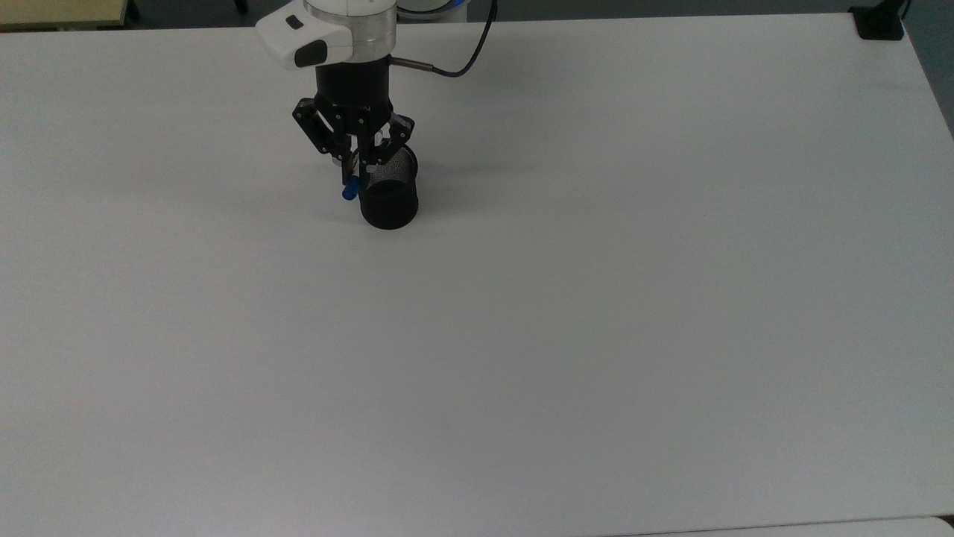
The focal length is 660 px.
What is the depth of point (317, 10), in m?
0.604
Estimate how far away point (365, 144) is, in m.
0.733
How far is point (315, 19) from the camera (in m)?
0.606
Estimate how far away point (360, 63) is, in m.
0.655
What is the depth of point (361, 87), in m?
0.662
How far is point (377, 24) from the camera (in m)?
0.615
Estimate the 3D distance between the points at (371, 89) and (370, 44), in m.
0.053
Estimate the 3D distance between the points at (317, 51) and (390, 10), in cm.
7.8
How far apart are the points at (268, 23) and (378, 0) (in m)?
0.105
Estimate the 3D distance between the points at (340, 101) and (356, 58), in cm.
5.7
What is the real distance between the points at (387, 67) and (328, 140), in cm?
12.6
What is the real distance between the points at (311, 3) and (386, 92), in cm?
12.0
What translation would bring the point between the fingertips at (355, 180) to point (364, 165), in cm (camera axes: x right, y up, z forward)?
1.6, 1.4, -3.4
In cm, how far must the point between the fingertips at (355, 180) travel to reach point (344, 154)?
4.5
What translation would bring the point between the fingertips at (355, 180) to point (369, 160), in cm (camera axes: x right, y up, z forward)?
2.3, 1.7, -4.1
